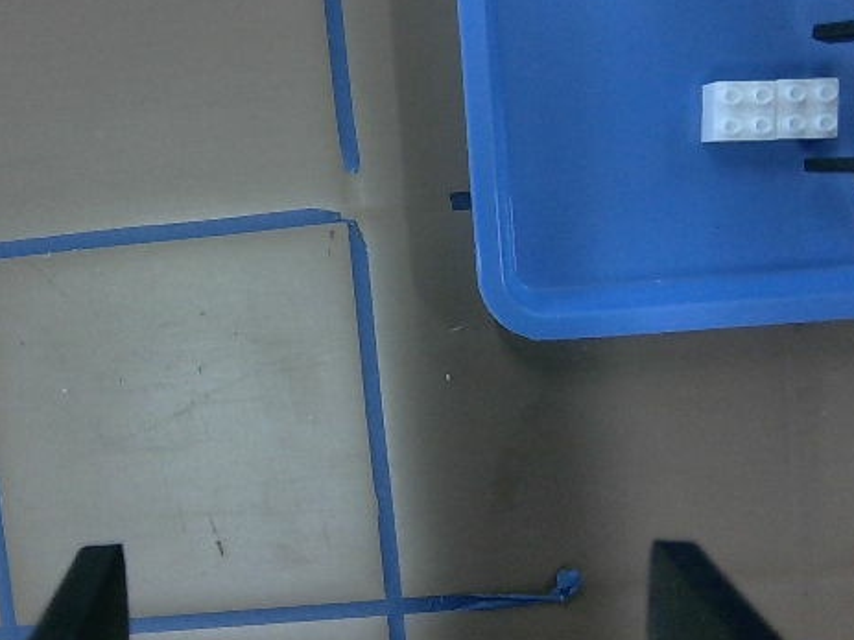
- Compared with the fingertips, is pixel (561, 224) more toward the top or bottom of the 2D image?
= top
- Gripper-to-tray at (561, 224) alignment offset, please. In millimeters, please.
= right: 121 and up: 32
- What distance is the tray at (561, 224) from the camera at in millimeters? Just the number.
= 493
